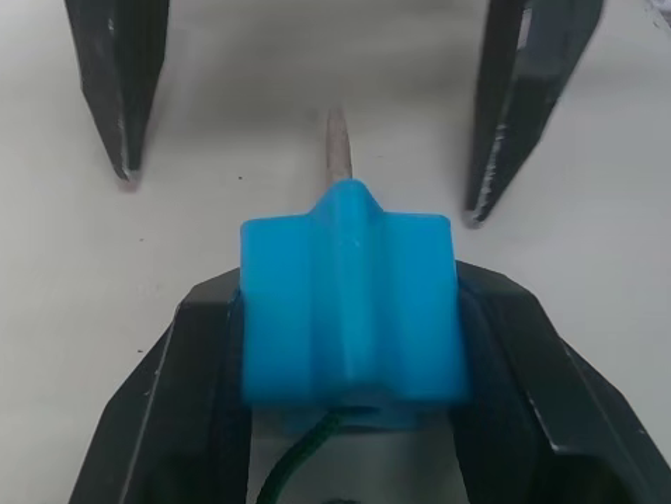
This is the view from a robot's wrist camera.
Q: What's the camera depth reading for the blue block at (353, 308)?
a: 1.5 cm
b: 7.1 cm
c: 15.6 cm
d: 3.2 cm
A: b
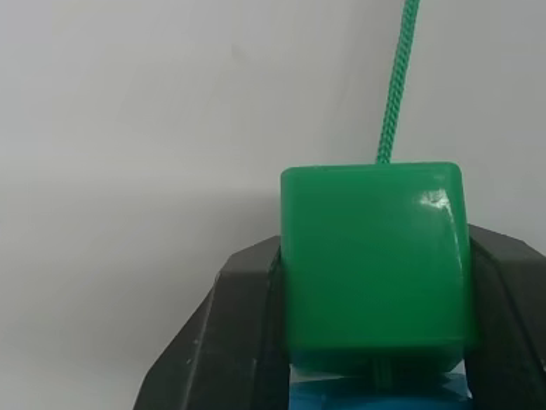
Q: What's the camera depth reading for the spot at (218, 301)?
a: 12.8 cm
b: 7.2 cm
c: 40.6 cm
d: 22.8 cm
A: b
